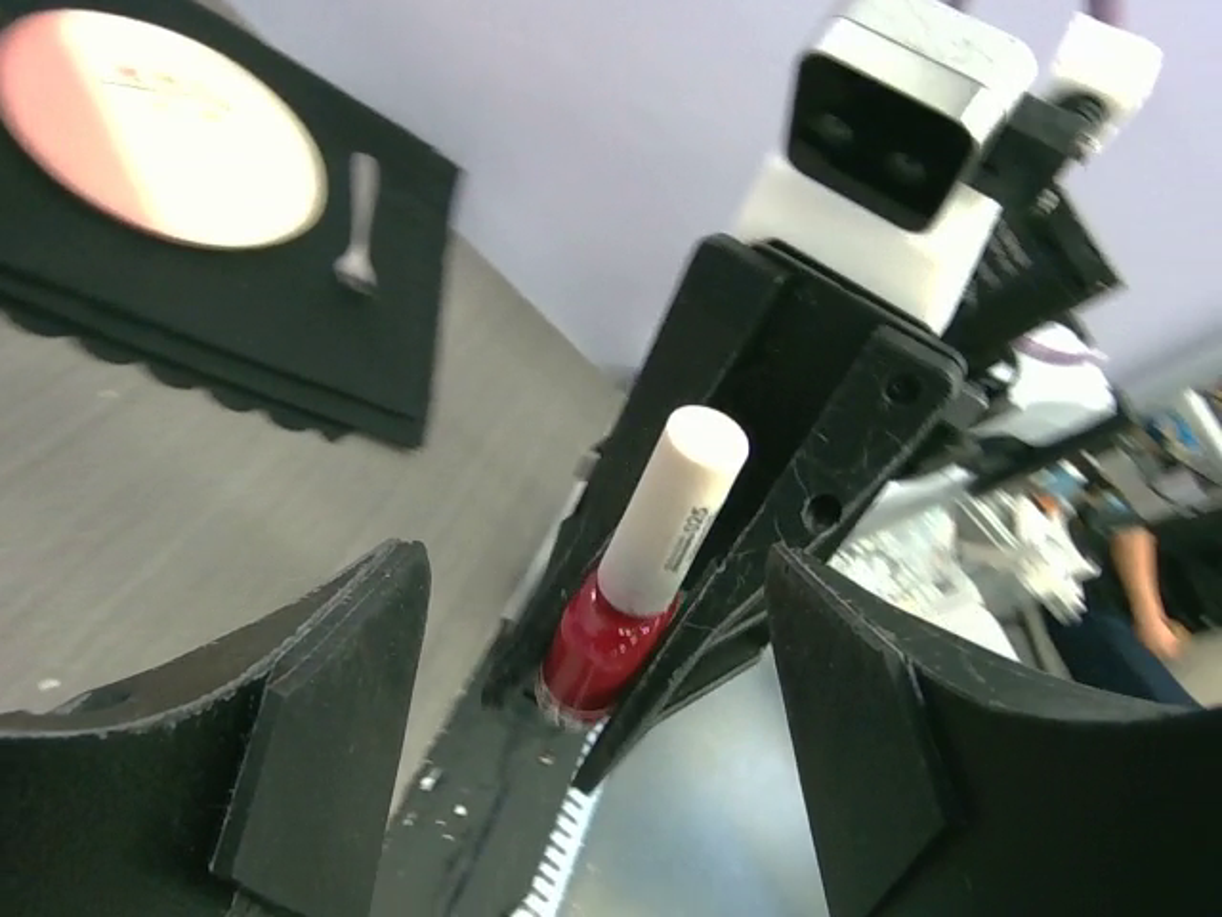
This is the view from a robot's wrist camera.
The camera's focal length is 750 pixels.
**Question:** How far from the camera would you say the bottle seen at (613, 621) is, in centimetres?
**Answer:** 15.0 cm or so.

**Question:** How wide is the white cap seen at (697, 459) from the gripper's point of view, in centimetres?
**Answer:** Around 1.4 cm across.

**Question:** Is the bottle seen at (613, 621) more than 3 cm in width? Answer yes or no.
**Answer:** No.

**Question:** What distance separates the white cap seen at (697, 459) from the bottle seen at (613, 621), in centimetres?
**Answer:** It comes to 4.6 cm.

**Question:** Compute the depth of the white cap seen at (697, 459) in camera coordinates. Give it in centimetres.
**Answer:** Somewhere near 12.1 cm.

